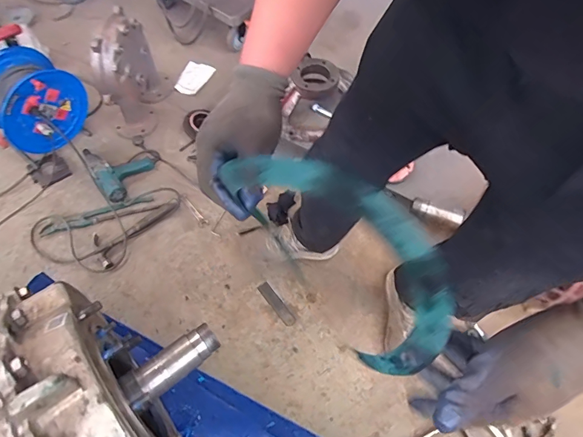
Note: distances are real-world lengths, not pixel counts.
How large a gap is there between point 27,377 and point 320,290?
855 millimetres

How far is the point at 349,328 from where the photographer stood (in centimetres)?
114.9

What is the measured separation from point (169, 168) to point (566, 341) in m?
1.269

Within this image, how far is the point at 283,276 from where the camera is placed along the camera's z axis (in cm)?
122.9

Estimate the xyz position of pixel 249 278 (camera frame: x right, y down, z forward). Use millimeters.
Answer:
(-133, 185, 1208)

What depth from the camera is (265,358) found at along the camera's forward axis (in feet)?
3.631

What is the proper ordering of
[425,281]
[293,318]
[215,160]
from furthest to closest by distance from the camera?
[293,318], [425,281], [215,160]

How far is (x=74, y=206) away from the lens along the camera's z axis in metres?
1.294

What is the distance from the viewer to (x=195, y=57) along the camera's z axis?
166.0 centimetres

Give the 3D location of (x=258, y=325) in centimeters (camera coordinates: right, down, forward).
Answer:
(-10.0, 31.4, 115.7)

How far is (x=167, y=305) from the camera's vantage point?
3.859ft

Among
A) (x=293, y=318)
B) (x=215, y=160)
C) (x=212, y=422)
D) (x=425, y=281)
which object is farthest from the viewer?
(x=293, y=318)

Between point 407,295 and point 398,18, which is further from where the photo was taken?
point 407,295

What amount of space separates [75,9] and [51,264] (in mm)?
1314

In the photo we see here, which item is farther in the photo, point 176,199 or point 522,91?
point 176,199

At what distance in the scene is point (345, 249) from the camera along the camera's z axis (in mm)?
1260

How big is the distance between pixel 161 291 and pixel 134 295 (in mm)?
81

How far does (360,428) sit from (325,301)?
1.116 ft

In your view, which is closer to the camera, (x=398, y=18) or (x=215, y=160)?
(x=215, y=160)

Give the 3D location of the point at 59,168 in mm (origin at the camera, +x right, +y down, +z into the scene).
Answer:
(-830, -178, 1346)

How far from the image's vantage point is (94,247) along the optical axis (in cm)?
121.0

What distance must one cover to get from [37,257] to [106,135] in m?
0.510

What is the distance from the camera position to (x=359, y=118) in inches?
26.32
